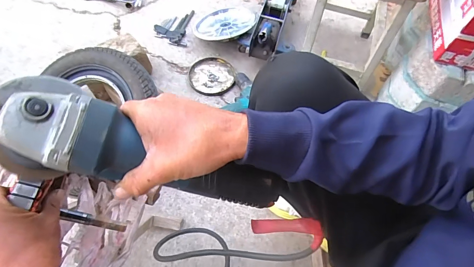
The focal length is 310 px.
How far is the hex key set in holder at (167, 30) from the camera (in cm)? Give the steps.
Edge pixels: (156, 36), (194, 10)
Real size ≈ 16.0 cm
Size in the image = sqrt((194 - 156)^2 + (36 - 10)^2) = 46 px
Depth = focal length * real size / size in the image = 310 * 16.0 / 46 = 107.8 cm
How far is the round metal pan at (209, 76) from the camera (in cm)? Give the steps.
Edge pixels: (187, 76), (235, 76)
Real size ≈ 15.2 cm
Size in the image = 235 - 187 = 48 px
Depth = focal length * real size / size in the image = 310 * 15.2 / 48 = 98.2 cm
